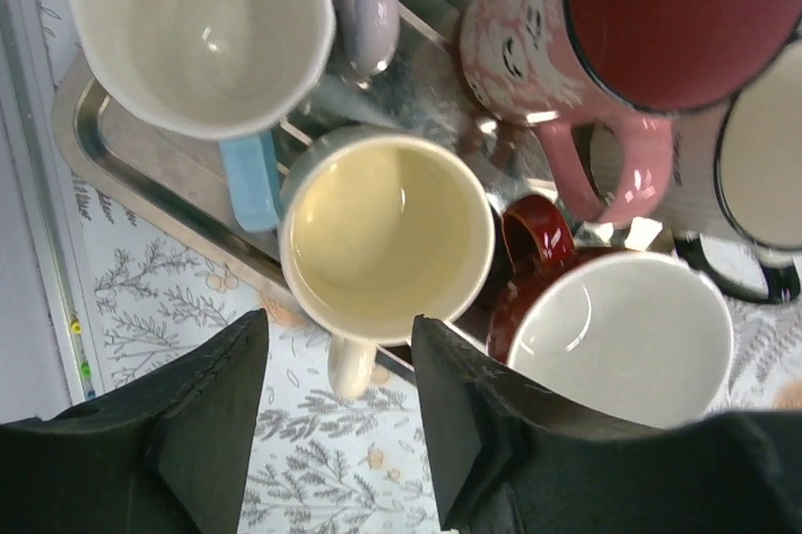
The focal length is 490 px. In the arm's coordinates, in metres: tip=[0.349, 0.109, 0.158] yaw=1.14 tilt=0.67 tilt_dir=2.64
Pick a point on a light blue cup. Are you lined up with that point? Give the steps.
Light blue cup: at (206, 59)
Where the gripper would land if lowered vertically: (328, 252)
Error right in the picture ≈ -0.063 m
Error up in the picture ≈ 0.104 m
Picture right, in the arm's axes = (cos(yaw), sin(yaw)) = (cos(1.14), sin(1.14)) = (0.418, 0.909)
Picture up, in the arm's axes = (-sin(yaw), cos(yaw)) = (-0.909, 0.418)
Move = error right × picture right + error up × picture up = -0.063 × (0.418, 0.909) + 0.104 × (-0.909, 0.418) = (-0.121, -0.014) m
Goal = tip + move = (0.349, 0.109) + (-0.121, -0.014) = (0.228, 0.095) m
Distance to move = √((-0.121)² + (-0.014)²) = 0.122 m
Lined up (within 0.02 m)? 0.122 ≥ 0.02, so no
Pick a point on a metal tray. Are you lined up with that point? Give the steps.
Metal tray: at (153, 167)
Where the gripper would land if lowered vertically: (328, 252)
Error right in the picture ≈ -0.098 m
Error up in the picture ≈ 0.050 m
Picture right, in the arm's axes = (cos(yaw), sin(yaw)) = (cos(1.14), sin(1.14)) = (0.418, 0.909)
Picture up, in the arm's axes = (-sin(yaw), cos(yaw)) = (-0.909, 0.418)
Move = error right × picture right + error up × picture up = -0.098 × (0.418, 0.909) + 0.050 × (-0.909, 0.418) = (-0.086, -0.068) m
Goal = tip + move = (0.349, 0.109) + (-0.086, -0.068) = (0.263, 0.041) m
Distance to move = √((-0.086)² + (-0.068)²) = 0.110 m
Lined up (within 0.02 m)? 0.110 ≥ 0.02, so no
